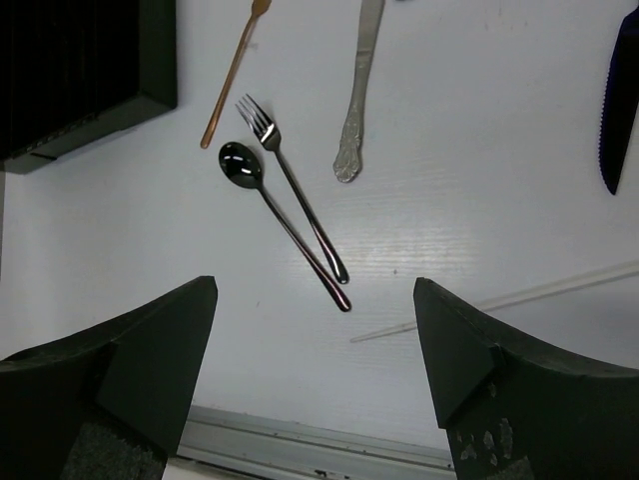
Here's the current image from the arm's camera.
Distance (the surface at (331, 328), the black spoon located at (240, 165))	180mm
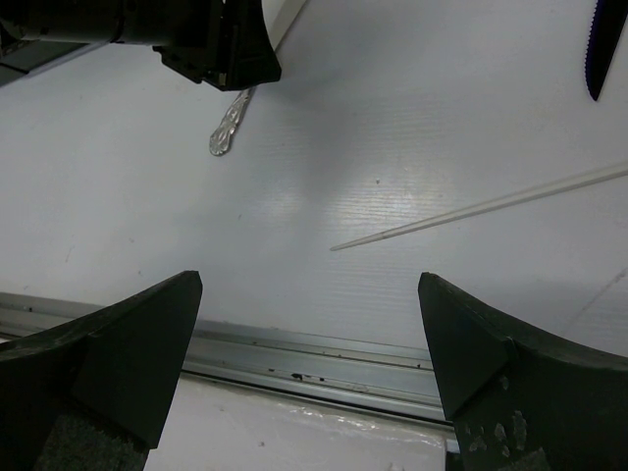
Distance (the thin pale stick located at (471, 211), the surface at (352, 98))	139mm
